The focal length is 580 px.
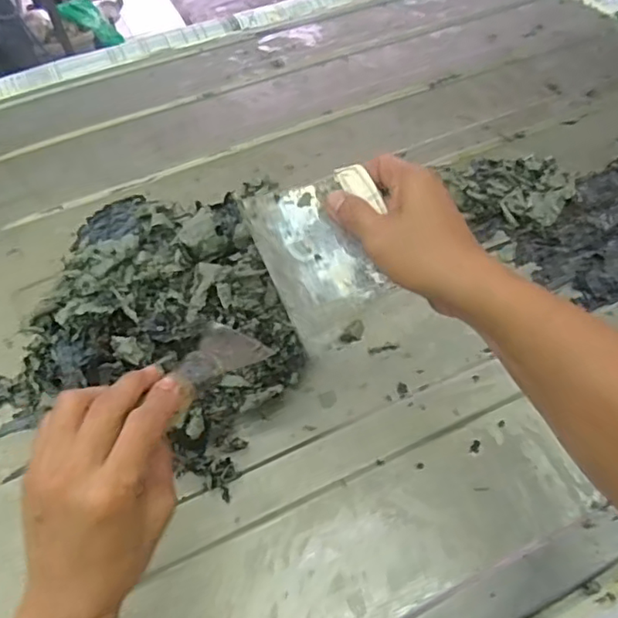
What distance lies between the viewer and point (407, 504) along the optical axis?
0.478 meters

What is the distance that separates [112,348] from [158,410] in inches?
7.15

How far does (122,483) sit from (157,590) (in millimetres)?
182

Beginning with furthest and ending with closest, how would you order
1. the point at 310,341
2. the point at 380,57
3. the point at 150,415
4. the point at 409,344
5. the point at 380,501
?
the point at 380,57, the point at 409,344, the point at 380,501, the point at 310,341, the point at 150,415

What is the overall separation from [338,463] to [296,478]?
0.125ft

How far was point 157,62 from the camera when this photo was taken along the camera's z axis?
940mm

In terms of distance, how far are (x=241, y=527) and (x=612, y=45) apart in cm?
87.1

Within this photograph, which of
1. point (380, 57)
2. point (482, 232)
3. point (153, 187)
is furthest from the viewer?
point (380, 57)

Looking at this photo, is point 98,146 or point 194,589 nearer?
point 194,589

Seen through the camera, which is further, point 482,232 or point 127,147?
point 127,147

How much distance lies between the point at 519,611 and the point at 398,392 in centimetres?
19.4

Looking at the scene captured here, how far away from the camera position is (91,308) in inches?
20.13

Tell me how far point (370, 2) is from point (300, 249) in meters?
0.822

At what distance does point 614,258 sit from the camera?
0.613 m

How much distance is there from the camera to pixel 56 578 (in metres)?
0.319

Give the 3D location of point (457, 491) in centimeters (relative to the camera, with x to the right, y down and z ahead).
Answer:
(12.3, 15.2, 48.4)

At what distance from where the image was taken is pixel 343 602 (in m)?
0.440

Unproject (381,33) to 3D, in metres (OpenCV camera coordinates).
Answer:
(0.121, -0.461, 0.975)

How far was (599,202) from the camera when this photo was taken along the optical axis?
0.662m

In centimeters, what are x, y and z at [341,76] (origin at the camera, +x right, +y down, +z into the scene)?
(4.8, -34.7, 86.9)

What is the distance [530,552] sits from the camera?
451mm

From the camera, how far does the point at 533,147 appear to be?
0.745 meters
